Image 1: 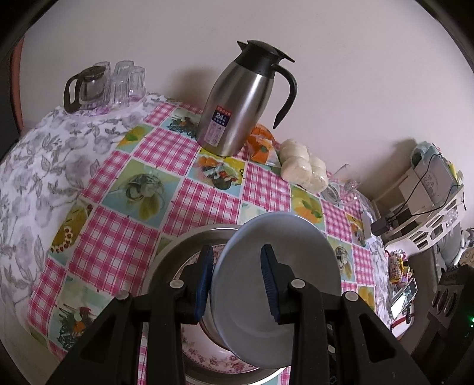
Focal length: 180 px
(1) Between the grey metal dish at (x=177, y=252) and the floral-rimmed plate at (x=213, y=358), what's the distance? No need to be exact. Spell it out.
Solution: Fifteen centimetres.
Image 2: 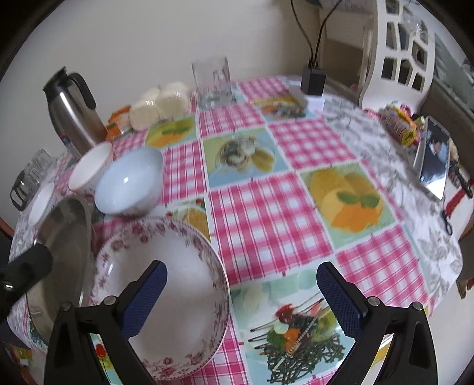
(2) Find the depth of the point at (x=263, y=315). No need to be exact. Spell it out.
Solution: Fifteen centimetres.
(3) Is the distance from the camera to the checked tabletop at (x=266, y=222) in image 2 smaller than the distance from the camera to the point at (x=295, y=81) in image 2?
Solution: Yes.
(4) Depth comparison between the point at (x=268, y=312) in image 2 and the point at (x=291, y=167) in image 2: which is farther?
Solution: The point at (x=291, y=167) in image 2.
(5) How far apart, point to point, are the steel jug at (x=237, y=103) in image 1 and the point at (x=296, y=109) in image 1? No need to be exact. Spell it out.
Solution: Twenty-seven centimetres.
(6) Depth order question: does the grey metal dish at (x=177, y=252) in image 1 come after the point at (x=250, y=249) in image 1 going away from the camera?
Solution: Yes.
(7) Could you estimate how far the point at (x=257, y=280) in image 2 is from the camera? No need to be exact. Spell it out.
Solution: Seventeen centimetres.
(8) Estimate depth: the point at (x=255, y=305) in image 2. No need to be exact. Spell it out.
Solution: Sixteen centimetres.
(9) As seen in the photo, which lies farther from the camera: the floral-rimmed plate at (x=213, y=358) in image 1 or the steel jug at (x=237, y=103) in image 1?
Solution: The steel jug.
